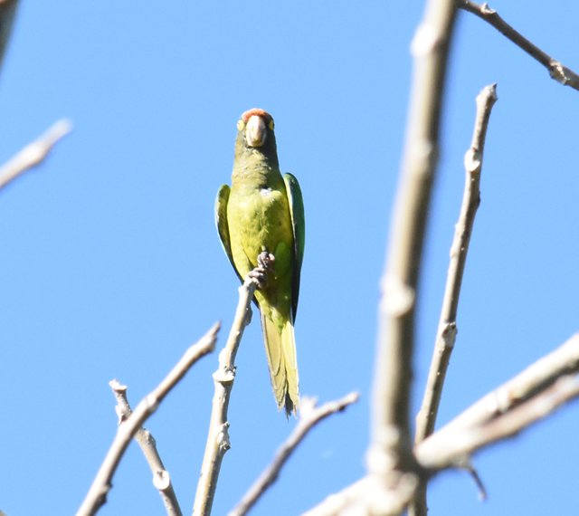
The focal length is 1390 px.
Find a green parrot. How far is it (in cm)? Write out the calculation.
Location: (270, 234)
Opposite edges: (248, 111), (289, 413)
Size in the image = √((289 − 248)² + (413 − 111)²) = 305 px
Real size ≈ 23.0 cm
Depth = focal length × real size / size in the image = 1390 × 23.0 / 305 = 104.8 cm
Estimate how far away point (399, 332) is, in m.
0.467
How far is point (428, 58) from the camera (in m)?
0.461
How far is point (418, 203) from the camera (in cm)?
46.2
